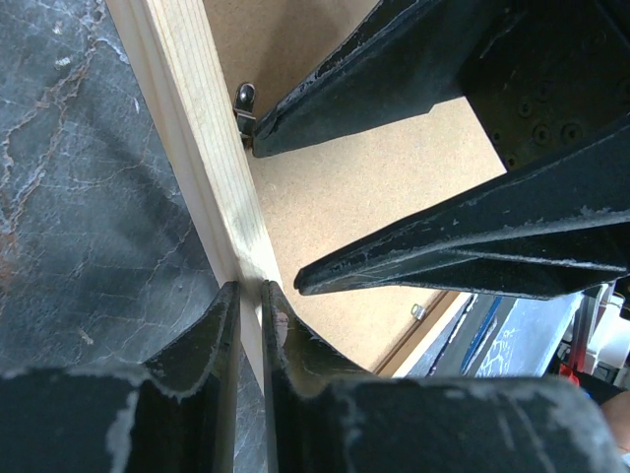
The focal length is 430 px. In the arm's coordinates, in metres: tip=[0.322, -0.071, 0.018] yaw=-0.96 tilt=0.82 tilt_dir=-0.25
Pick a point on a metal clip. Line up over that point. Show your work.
Metal clip: pixel (246, 93)
Spot straight below the gripper: (222, 275)
Offset right in the image ≈ 0.005 m
Offset up in the image ≈ 0.065 m
Image right, in the arm's axes = (cos(yaw), sin(yaw)) = (cos(-0.96), sin(-0.96)) = (0.574, -0.819)
Image up, in the arm's axes = (-sin(yaw), cos(yaw)) = (0.819, 0.574)
Move = offset right × image right + offset up × image up = 0.005 × (0.574, -0.819) + 0.065 × (0.819, 0.574) = (0.056, 0.033) m
New position = tip + move = (0.322, -0.071) + (0.056, 0.033) = (0.378, -0.038) m
Length of the move = √(0.056² + 0.033²) = 0.065 m
Lined up already (within 0.02 m)? 0.065 ≥ 0.02, so no
